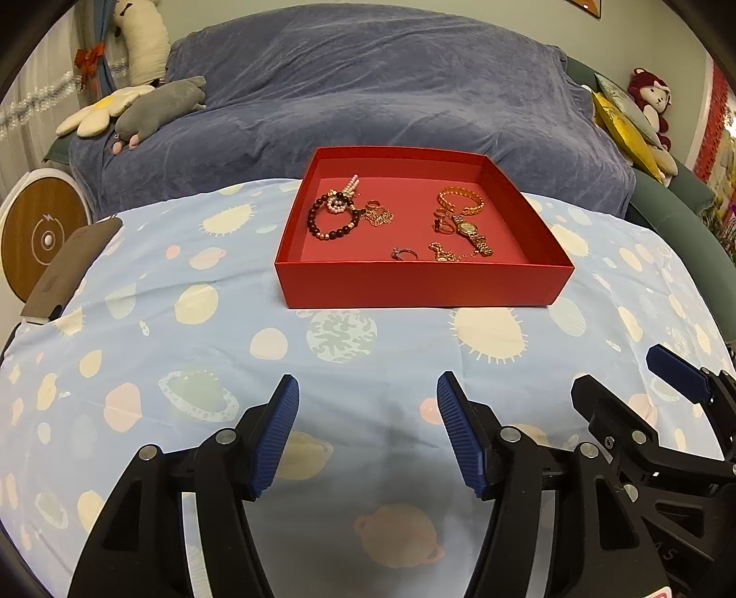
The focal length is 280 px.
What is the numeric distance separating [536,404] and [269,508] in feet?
0.637

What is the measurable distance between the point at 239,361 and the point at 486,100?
3.948ft

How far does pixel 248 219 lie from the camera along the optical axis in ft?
0.998

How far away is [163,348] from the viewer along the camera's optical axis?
193mm

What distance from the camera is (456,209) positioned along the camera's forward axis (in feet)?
1.074

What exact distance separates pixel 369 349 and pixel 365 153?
279 millimetres

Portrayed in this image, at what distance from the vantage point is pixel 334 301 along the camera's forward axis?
219mm

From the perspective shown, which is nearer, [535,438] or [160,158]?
[535,438]

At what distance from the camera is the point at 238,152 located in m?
0.671

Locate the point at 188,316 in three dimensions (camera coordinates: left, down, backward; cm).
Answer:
(16.0, 0.6, -21.5)

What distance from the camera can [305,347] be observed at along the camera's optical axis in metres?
0.204

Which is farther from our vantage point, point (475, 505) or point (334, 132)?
point (334, 132)

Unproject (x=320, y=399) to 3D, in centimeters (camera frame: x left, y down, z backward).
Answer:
(3.2, 5.9, -18.0)

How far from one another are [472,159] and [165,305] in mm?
420

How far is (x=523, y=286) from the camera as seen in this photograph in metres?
0.211

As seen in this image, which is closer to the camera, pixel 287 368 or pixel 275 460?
pixel 275 460

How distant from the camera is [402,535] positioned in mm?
125

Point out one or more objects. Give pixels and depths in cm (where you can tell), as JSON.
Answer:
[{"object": "gold bangle", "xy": [460, 199]}, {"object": "small pearl string", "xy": [336, 207]}, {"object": "fine gold chain", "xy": [379, 215]}, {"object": "shallow red tray", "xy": [414, 287], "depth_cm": 21.1}, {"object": "silver ring", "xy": [404, 253]}]
